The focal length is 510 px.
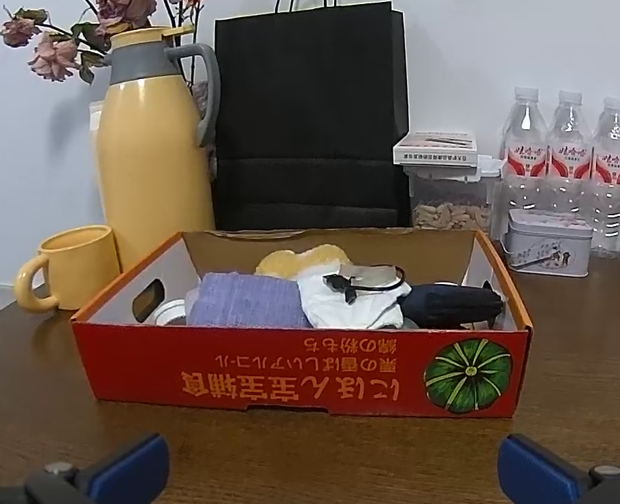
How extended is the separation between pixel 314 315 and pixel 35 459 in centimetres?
22.8

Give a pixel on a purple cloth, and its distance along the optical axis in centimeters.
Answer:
(246, 300), 38.8 centimeters

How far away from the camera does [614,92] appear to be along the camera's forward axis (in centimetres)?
58.5

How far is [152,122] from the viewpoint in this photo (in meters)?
0.550

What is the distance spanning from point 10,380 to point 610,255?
738 millimetres

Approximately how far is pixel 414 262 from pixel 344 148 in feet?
0.616

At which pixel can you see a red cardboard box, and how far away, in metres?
(307, 379), 0.324 metres

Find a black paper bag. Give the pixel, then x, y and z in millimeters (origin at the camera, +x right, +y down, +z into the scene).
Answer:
[311,120], at (1, -168, 632)

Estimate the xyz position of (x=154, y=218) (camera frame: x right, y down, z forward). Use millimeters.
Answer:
(-182, -41, 575)

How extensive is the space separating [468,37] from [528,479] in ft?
2.150

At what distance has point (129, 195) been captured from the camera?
0.566 m

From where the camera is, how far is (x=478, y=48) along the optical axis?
63.2 cm

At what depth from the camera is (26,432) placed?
0.327m

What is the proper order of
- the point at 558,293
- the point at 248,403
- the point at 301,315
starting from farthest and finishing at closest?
1. the point at 558,293
2. the point at 301,315
3. the point at 248,403

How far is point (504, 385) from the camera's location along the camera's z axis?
30.4cm

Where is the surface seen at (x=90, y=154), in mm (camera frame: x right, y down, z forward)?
(-417, -193, 891)

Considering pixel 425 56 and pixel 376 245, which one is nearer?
pixel 376 245

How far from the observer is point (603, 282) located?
537 mm

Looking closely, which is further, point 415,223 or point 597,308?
point 415,223

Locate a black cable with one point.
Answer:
(350, 295)

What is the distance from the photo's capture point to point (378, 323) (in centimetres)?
32.9
